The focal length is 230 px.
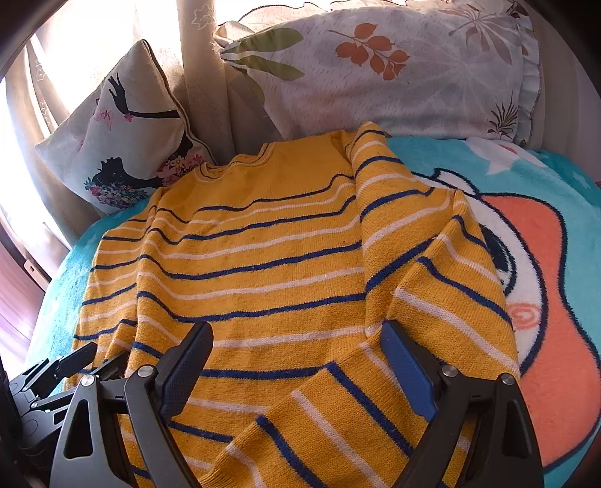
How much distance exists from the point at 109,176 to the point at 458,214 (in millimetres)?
466

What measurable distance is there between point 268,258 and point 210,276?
0.164ft

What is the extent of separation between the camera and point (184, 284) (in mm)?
170

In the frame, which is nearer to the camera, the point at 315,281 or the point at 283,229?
the point at 315,281

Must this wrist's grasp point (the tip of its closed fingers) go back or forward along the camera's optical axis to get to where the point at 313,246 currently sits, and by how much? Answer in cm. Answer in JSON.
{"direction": "forward", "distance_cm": 4.0}

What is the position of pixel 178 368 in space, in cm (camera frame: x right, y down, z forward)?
(-4.5, 4.3, 7.3)

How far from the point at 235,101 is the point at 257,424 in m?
0.40

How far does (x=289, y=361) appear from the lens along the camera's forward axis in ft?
0.39

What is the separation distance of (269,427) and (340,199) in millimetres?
172

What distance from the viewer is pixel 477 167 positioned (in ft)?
0.63

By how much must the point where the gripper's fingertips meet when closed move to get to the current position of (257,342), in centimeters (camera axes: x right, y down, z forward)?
(-2.4, 1.4, 0.1)

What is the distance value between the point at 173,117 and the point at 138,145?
0.220ft

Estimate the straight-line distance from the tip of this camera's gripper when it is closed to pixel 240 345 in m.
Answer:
0.04

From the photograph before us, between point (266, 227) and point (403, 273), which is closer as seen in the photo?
point (403, 273)

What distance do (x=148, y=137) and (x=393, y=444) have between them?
0.41 meters

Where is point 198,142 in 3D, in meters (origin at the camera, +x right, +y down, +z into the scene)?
(-0.164, -0.193, 0.326)

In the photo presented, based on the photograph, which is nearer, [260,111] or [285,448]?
[285,448]

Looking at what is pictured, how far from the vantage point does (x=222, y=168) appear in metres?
0.32

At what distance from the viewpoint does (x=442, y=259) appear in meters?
0.11

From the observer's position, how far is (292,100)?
0.25m

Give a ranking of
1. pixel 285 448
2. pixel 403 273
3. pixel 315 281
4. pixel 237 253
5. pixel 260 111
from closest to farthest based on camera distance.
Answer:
pixel 285 448 → pixel 403 273 → pixel 315 281 → pixel 237 253 → pixel 260 111

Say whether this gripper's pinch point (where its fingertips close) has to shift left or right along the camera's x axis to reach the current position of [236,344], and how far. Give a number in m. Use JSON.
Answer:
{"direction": "left", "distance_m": 0.038}

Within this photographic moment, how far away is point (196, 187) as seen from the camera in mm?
298

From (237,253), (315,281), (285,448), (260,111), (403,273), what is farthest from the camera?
(260,111)

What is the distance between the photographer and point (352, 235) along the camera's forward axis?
0.536ft

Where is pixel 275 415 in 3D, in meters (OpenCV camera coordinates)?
(-0.009, 0.072, 0.088)

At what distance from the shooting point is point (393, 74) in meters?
0.19
